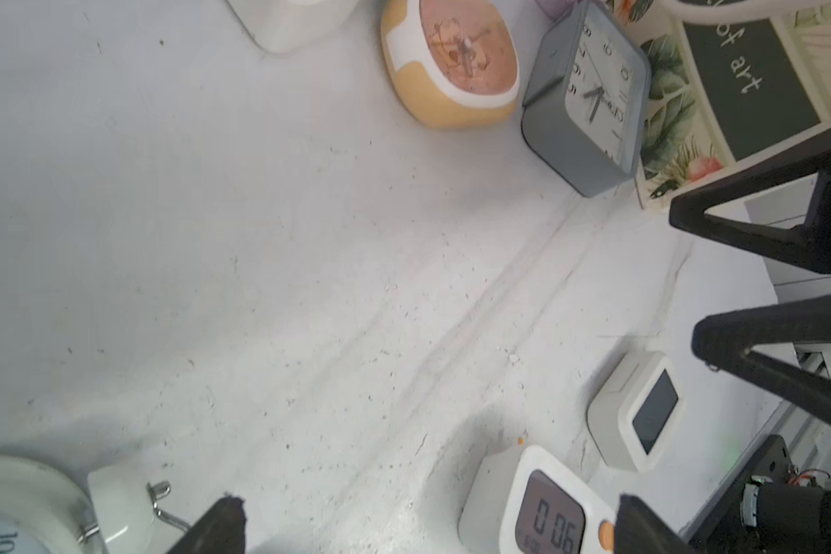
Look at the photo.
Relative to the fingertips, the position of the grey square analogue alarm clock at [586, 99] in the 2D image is higher.
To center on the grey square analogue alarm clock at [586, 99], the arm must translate right.
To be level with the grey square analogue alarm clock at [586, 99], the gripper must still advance 12.5 inches.
